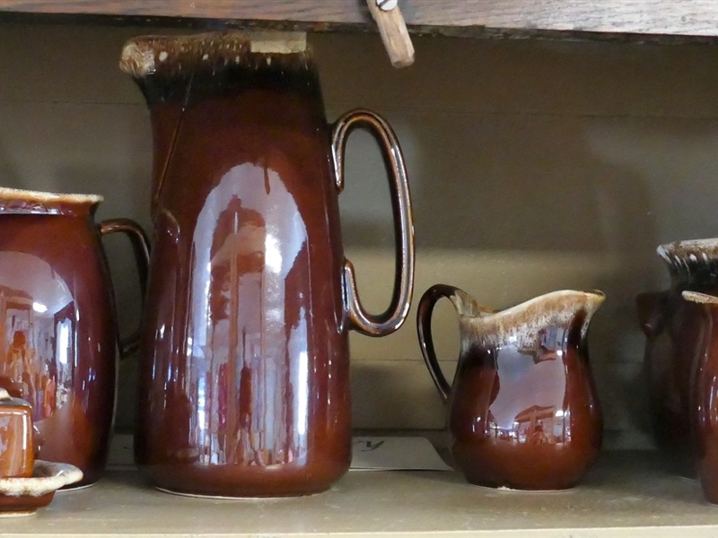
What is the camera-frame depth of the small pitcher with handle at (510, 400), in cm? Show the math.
Edges: (542, 294), (541, 491)
Actual span parallel to the image plane ≈ 11.9 cm
Span in pixels = √((542 − 541)² + (491 − 294)²) = 197 px
Focal length ≈ 1090 px
Depth = focal length × actual span ÷ span in pixels = 1090 × 11.9 ÷ 197 = 65.8 cm
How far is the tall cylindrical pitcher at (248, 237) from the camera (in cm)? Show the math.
Edges: (262, 32), (283, 497)
Actual span parallel to the image plane ≈ 26.9 cm
Span in pixels = √((283 − 262)² + (497 − 32)²) = 465 px
Depth = focal length × actual span ÷ span in pixels = 1090 × 26.9 ÷ 465 = 63.1 cm
